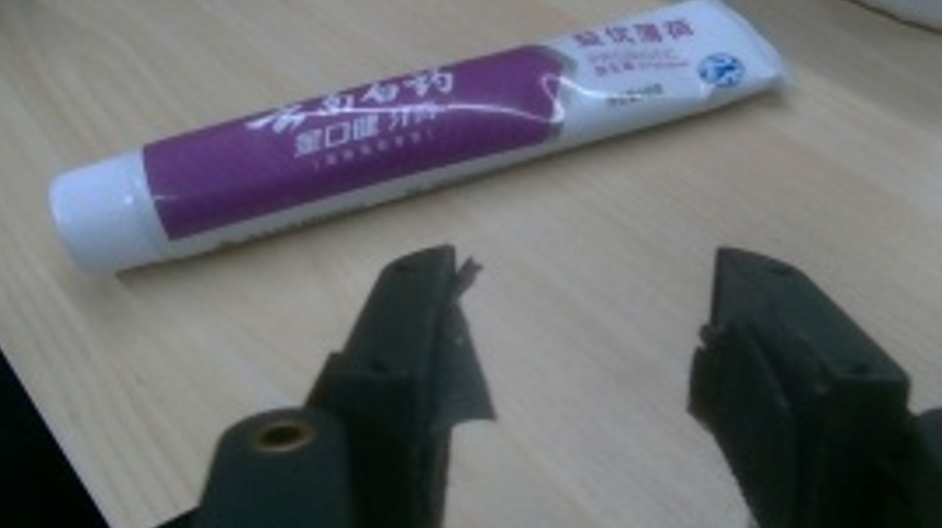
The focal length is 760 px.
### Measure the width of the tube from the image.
About 30 mm, judging by the image.

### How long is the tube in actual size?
196 mm end to end.

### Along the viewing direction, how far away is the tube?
About 191 mm.

